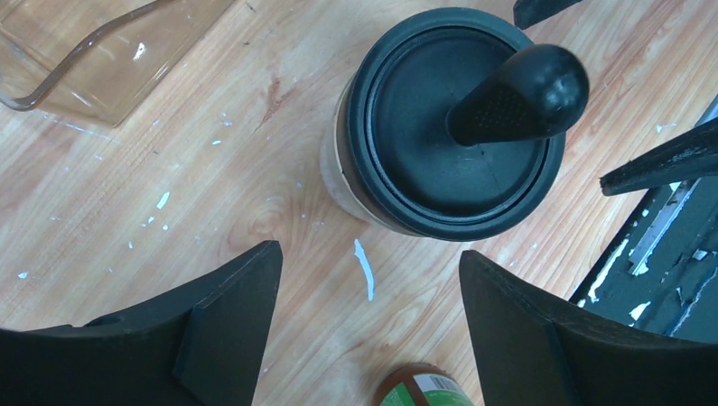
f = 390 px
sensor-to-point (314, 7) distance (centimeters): 20.2
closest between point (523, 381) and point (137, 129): point (523, 381)
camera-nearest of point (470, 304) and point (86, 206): point (470, 304)
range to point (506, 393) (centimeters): 9.7
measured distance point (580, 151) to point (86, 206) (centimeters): 26.6
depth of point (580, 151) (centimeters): 22.7
